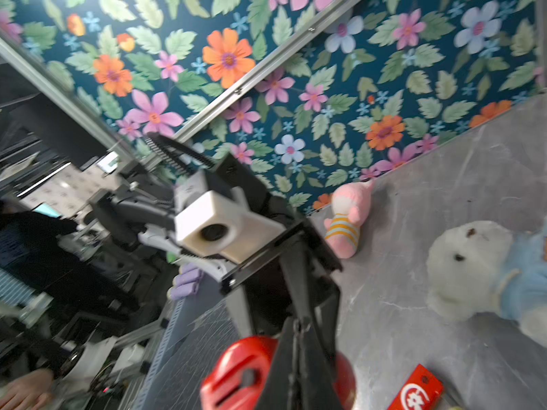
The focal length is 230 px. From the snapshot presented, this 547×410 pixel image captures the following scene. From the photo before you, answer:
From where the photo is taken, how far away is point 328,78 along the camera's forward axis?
535 millimetres

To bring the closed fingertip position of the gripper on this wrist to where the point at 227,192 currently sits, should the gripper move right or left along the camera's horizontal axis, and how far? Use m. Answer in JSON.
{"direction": "left", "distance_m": 0.042}

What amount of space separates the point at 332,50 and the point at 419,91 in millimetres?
240

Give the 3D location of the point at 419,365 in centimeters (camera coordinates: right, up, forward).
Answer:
(20.1, -20.6, 30.4)

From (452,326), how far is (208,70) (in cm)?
66.0

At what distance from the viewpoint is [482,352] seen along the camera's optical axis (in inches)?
11.27

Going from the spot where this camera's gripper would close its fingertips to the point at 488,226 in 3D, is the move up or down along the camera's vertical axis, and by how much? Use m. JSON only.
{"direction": "up", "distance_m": 0.023}

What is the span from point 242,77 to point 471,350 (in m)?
0.628

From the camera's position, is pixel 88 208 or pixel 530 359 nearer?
pixel 530 359

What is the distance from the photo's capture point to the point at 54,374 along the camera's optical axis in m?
0.864

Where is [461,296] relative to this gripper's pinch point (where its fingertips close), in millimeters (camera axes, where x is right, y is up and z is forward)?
(233, -62, 184)

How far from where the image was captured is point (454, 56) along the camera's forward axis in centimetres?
48.8

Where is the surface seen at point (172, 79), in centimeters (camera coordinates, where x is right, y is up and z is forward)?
(-23.9, 28.2, 56.7)

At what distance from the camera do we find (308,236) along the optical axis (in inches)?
7.82

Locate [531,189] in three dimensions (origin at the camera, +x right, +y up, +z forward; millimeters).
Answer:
(448, 24, 362)

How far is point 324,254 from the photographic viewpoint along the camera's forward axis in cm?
20.5

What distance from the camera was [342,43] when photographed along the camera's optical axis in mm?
492

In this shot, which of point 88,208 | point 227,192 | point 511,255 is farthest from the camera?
point 88,208

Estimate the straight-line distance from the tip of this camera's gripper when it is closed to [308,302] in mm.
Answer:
63

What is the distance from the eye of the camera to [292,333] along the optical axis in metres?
0.084

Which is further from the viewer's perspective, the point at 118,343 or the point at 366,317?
the point at 118,343

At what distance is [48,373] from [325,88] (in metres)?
1.171

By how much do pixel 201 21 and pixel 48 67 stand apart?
39.9 centimetres

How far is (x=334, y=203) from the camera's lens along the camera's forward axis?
1.722 ft

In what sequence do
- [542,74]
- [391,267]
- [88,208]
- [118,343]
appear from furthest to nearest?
[118,343], [542,74], [391,267], [88,208]

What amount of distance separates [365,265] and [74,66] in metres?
0.800
